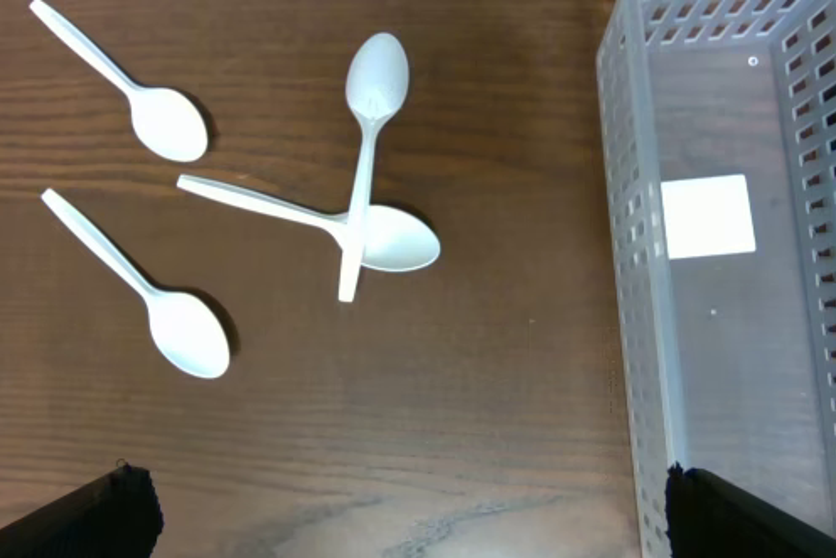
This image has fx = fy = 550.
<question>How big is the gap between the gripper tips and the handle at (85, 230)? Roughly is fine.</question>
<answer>Approximately 32 cm.</answer>
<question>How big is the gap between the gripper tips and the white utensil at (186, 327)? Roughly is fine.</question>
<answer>Approximately 26 cm.</answer>
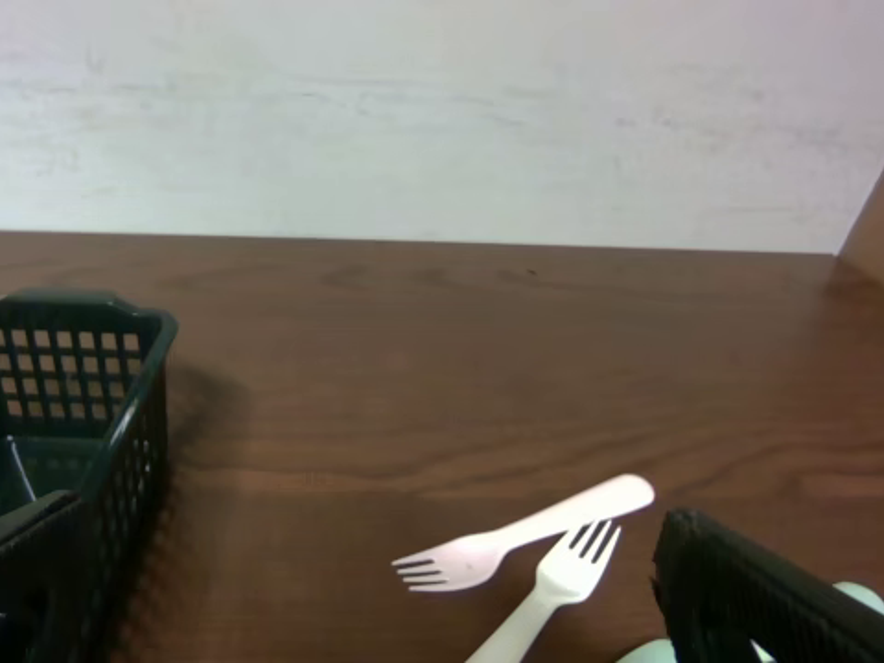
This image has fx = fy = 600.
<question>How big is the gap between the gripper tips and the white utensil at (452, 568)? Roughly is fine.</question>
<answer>Approximately 21 cm.</answer>
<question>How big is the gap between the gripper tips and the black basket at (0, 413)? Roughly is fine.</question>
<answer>Approximately 32 cm.</answer>
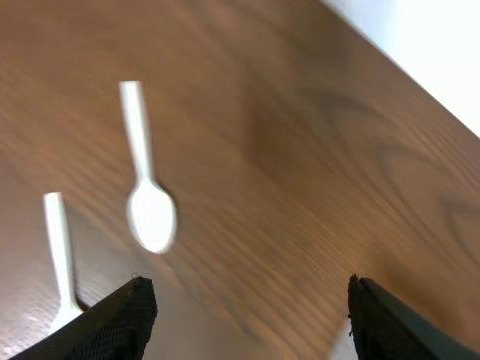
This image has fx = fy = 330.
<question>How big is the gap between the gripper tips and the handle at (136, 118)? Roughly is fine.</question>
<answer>Approximately 27 cm.</answer>
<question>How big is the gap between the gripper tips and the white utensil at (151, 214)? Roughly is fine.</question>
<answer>Approximately 23 cm.</answer>
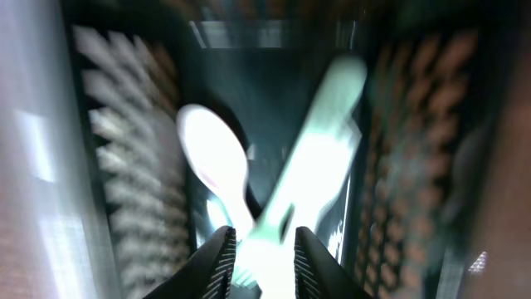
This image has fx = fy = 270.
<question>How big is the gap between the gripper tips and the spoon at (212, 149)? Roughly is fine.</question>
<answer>Approximately 8 cm.</answer>
